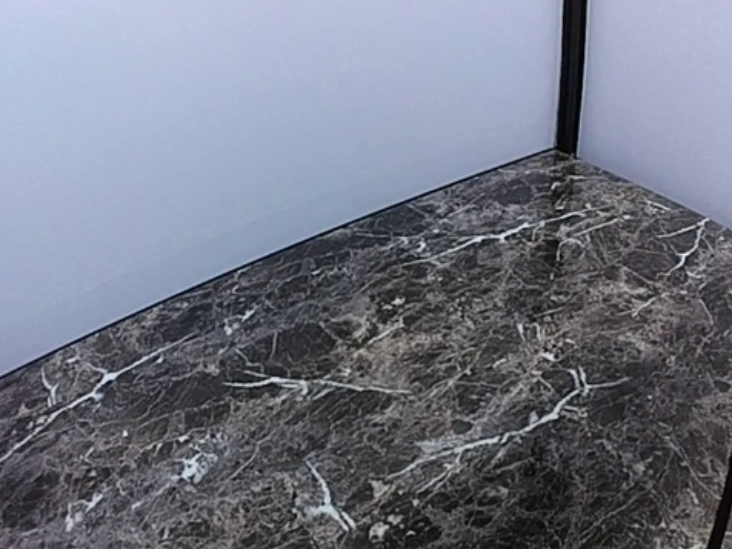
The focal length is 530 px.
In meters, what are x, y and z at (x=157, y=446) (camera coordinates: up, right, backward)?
(-0.145, -0.179, -0.410)

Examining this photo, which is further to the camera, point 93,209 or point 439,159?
point 439,159

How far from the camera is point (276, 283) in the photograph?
0.589 m

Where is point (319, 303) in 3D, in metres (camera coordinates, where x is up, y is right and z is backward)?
(-0.030, -0.049, -0.551)

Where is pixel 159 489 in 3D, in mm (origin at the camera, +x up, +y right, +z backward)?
(-168, -166, -373)

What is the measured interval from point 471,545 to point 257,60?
1.693ft

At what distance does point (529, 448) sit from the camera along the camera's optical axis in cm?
37.6

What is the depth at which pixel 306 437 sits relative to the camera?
1.340 feet

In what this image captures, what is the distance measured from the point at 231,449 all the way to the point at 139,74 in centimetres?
37.9

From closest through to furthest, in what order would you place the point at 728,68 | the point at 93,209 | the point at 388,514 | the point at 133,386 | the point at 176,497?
the point at 388,514 < the point at 176,497 < the point at 133,386 < the point at 93,209 < the point at 728,68

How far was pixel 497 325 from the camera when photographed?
0.496 meters

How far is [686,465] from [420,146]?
0.531 m

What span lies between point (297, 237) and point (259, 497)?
0.379 metres

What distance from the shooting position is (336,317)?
0.530 meters

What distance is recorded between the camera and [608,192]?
0.699m

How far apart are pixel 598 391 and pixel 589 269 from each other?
18.5cm

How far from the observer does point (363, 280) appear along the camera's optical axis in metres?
0.576

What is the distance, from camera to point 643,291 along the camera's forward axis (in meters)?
0.515

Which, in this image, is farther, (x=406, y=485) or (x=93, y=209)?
(x=93, y=209)

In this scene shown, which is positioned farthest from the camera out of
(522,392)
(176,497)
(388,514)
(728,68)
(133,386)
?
(728,68)

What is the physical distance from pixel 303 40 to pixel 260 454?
1.460 ft

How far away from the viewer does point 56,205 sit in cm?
49.0

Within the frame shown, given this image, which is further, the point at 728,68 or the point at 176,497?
the point at 728,68
